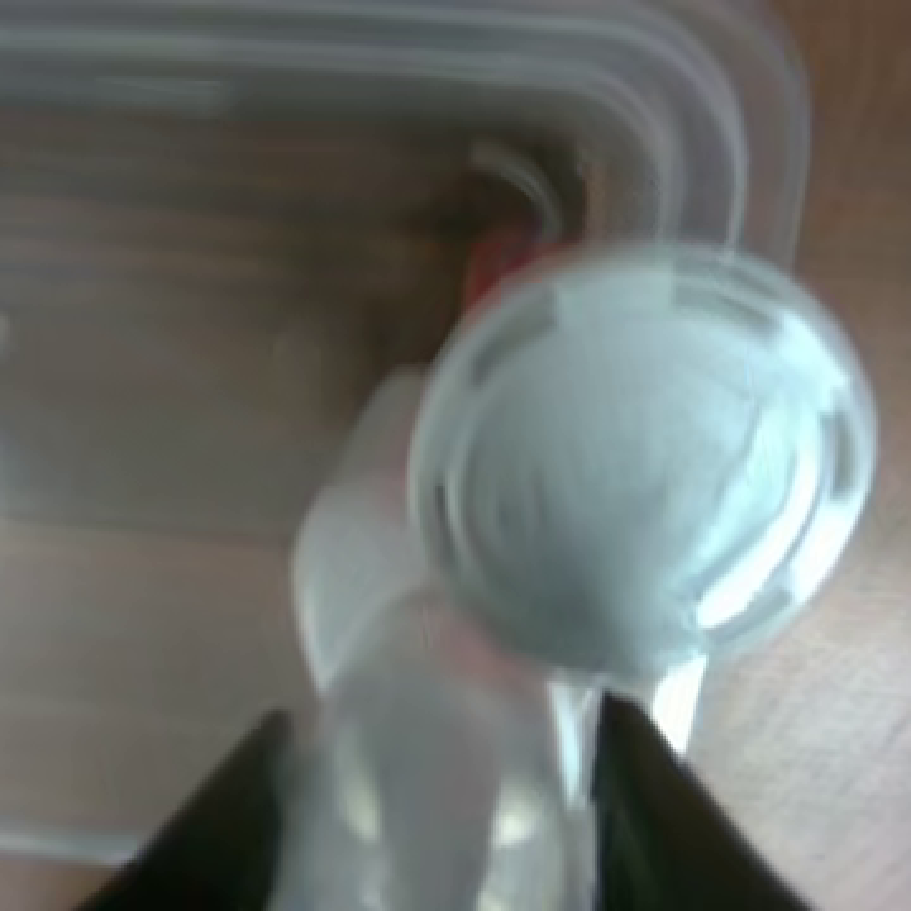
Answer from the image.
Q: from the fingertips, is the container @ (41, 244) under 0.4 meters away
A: yep
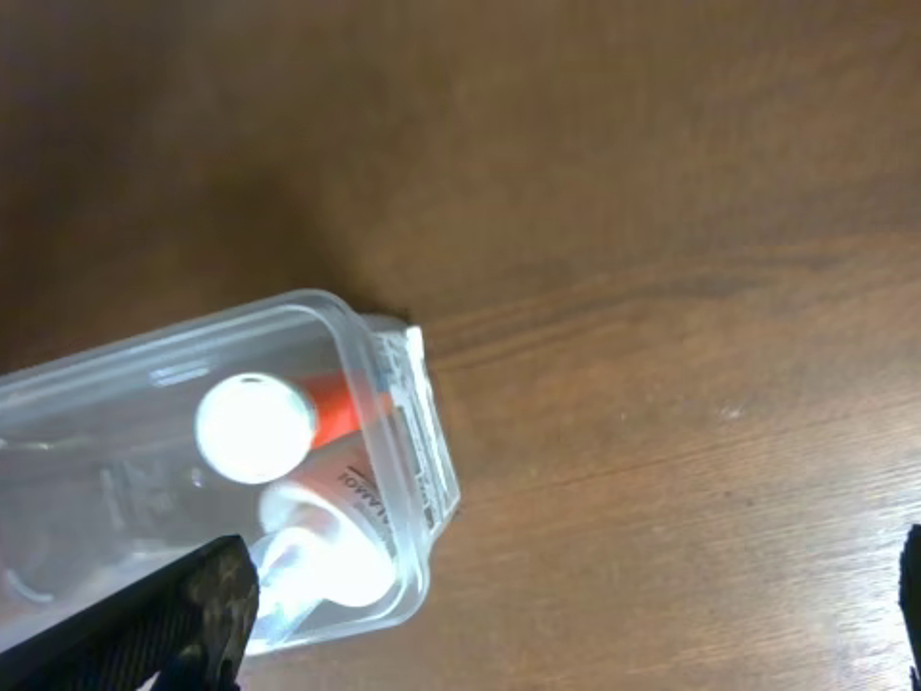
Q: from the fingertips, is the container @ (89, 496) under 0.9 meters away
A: yep
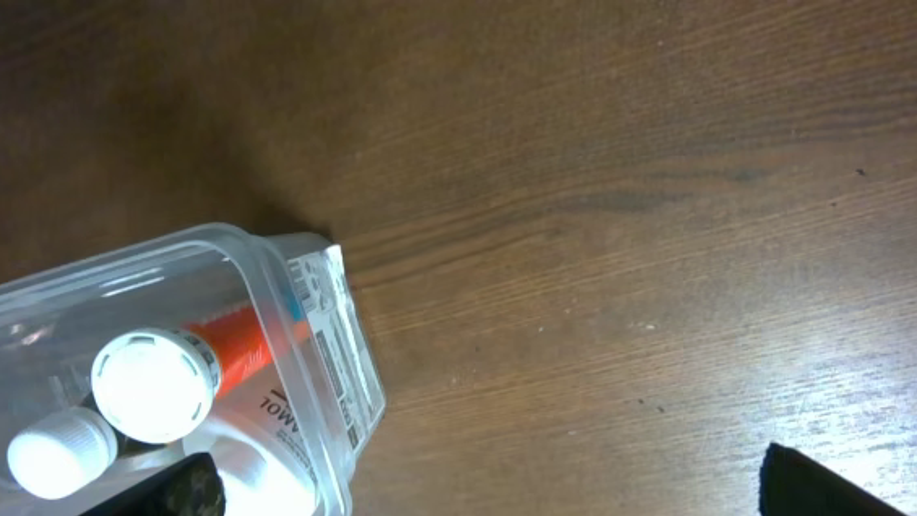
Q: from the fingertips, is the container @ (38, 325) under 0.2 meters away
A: nope
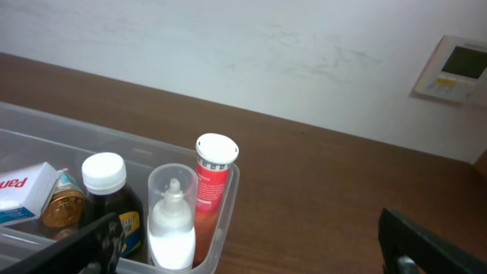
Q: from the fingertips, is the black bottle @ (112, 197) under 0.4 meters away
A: yep
